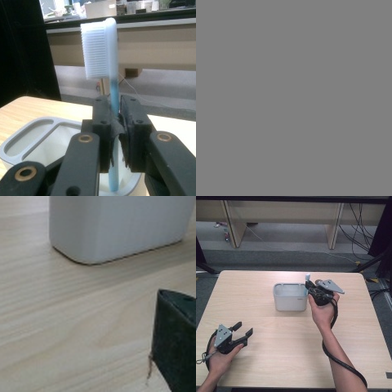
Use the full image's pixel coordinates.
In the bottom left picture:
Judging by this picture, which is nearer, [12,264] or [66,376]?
[66,376]

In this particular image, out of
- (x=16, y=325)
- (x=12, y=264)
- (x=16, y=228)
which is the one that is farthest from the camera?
(x=16, y=228)

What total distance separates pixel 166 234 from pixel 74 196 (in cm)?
11.2

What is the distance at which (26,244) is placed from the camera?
30.6 cm

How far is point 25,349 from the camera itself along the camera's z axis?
0.183 m

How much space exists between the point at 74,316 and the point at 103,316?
0.80 inches

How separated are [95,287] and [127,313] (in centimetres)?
3.9

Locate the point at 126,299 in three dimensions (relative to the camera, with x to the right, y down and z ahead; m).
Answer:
(0.020, 0.004, 0.245)

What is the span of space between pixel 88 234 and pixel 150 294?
70 millimetres

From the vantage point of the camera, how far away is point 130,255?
31.0 cm

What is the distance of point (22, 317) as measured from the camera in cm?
20.8

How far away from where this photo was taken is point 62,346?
191 mm

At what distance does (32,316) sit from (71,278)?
0.202 feet

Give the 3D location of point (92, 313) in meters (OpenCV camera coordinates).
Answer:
(-0.004, 0.014, 0.224)

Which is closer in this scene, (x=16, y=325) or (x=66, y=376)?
(x=66, y=376)

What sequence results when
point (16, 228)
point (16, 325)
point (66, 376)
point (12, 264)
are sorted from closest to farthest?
1. point (66, 376)
2. point (16, 325)
3. point (12, 264)
4. point (16, 228)

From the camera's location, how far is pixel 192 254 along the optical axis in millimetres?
331

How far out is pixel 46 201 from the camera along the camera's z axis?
43.5 centimetres

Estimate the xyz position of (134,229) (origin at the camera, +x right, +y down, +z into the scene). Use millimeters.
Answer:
(32, -57, 288)

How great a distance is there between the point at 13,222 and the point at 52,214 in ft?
0.295

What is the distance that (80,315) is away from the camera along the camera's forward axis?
0.723ft

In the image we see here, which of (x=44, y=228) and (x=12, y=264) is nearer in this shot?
(x=12, y=264)

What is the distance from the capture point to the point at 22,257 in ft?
0.924
